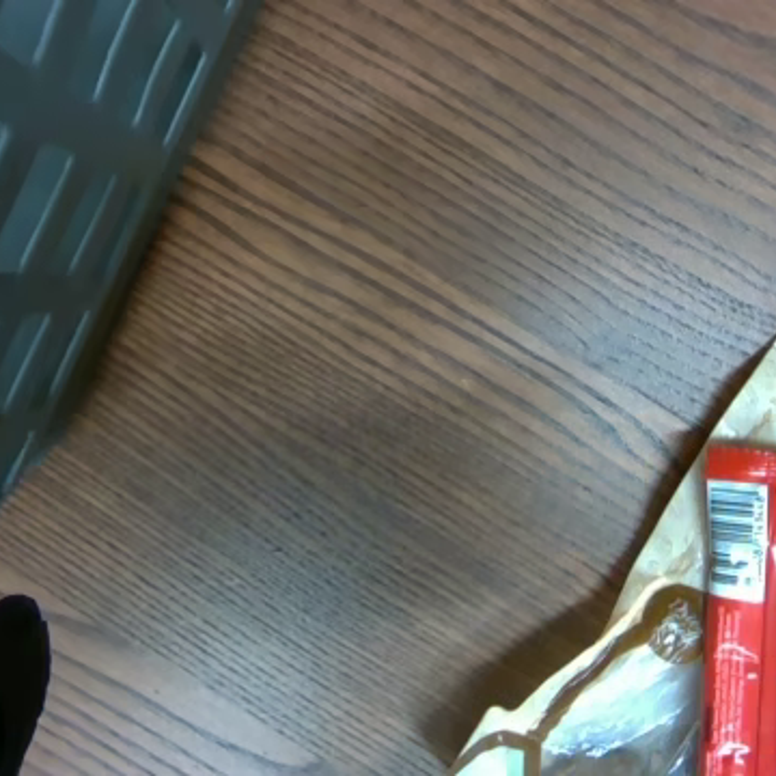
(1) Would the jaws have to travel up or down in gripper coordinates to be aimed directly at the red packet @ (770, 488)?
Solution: down
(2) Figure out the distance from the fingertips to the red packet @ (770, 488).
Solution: about 143 millimeters
